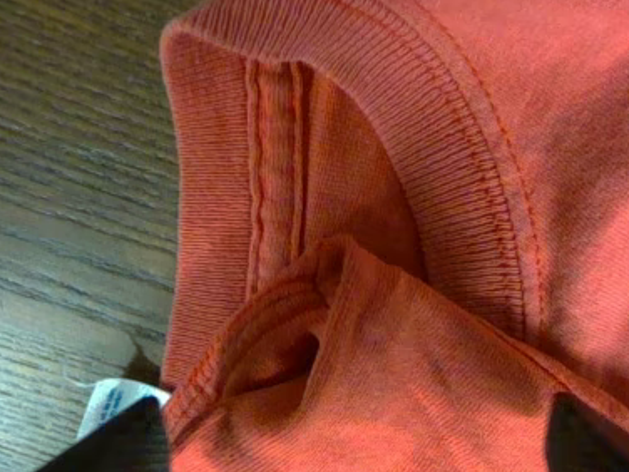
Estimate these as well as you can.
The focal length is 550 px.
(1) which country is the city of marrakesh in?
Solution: marrakesh is in morocco.
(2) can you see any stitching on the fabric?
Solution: yes, there are lines of stitching on it.
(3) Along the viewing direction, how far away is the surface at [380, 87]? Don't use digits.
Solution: four inches
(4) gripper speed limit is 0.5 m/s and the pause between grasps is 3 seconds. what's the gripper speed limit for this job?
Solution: 0.5 m/s
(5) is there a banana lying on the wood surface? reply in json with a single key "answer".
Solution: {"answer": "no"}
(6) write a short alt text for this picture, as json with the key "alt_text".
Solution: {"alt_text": "close-up of a crumpled orange-red garment with a ribbed neckline on a dark wood surface"}
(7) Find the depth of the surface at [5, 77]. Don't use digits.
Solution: four inches
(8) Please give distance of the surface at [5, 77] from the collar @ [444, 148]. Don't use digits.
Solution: three inches
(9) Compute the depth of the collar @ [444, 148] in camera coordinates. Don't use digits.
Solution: four inches
